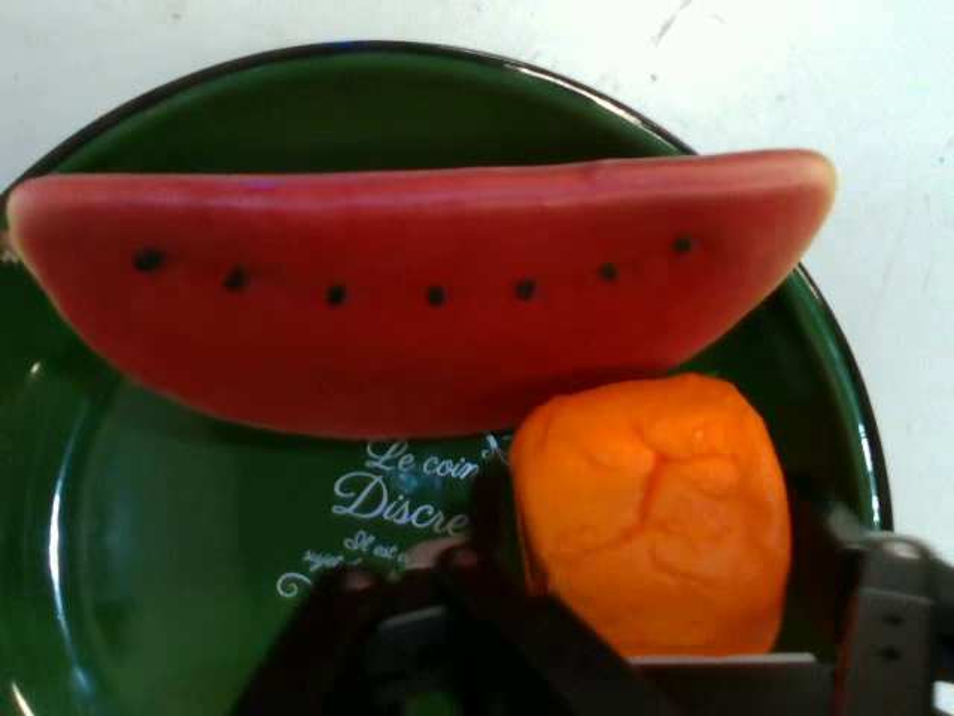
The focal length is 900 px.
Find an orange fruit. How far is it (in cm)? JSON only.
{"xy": [650, 485], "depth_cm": 17.5}
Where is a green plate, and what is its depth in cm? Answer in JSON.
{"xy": [167, 533], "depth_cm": 21.9}
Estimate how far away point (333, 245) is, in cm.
16.3
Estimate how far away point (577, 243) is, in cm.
17.2
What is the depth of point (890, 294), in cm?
25.0
